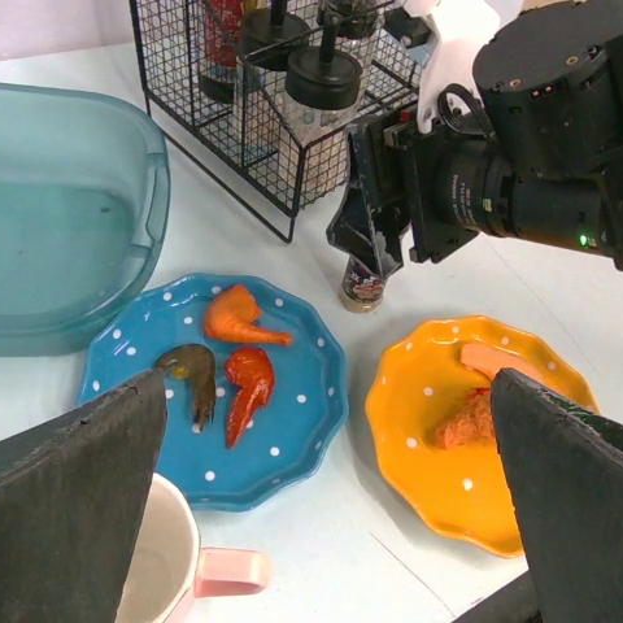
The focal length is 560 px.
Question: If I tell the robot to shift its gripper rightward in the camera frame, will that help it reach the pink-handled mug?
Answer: no

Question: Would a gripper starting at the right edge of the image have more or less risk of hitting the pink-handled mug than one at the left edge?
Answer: less

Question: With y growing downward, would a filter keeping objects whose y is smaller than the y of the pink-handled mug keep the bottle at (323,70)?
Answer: yes

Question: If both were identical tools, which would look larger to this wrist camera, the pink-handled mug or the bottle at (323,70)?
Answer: the pink-handled mug

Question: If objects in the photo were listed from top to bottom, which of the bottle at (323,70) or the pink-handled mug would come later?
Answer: the pink-handled mug

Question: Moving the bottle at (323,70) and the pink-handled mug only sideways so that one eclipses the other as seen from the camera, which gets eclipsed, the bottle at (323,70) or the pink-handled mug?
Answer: the bottle

